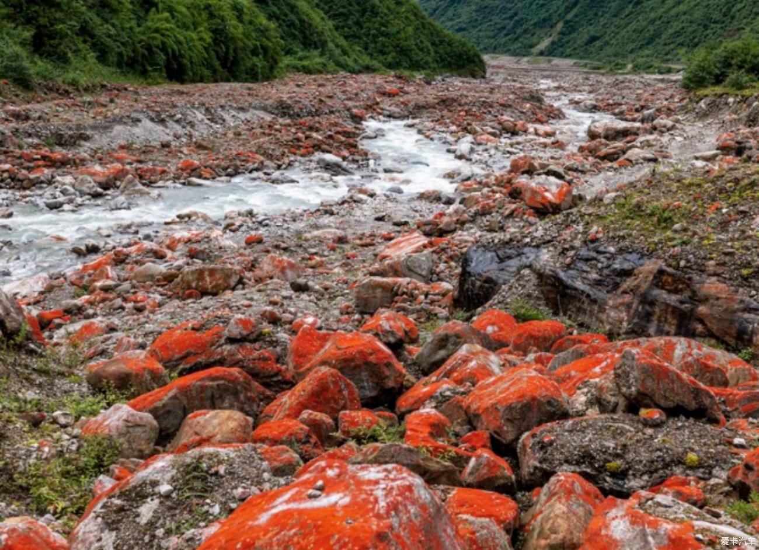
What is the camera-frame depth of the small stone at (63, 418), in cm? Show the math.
Opposite edges: (52, 418), (74, 418)
True size across the line of sight ≈ 20.3 cm
Size in pixels = 74 - 52 = 22 px
Focal length ≈ 600 px
Depth = focal length * true size / size in pixels = 600 * 20.3 / 22 = 553.6 cm
